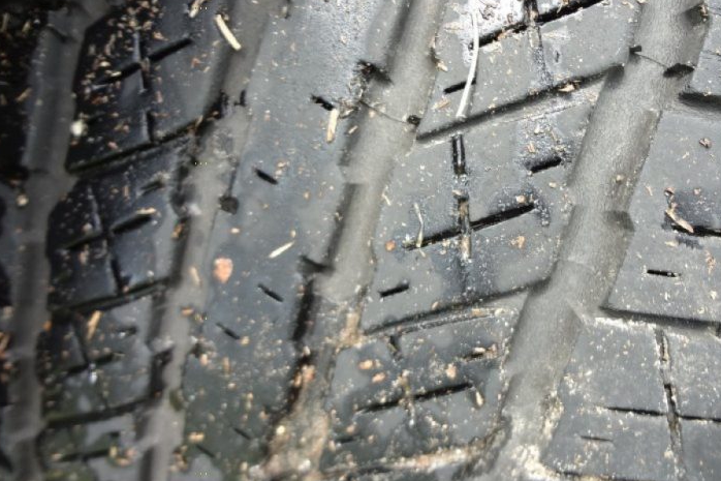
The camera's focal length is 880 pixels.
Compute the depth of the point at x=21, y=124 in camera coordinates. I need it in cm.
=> 17.5
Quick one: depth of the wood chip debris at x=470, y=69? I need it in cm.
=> 17.2
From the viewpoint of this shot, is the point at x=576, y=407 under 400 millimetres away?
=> yes
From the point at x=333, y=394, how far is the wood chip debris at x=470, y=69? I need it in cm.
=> 6.9
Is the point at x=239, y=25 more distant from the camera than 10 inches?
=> no
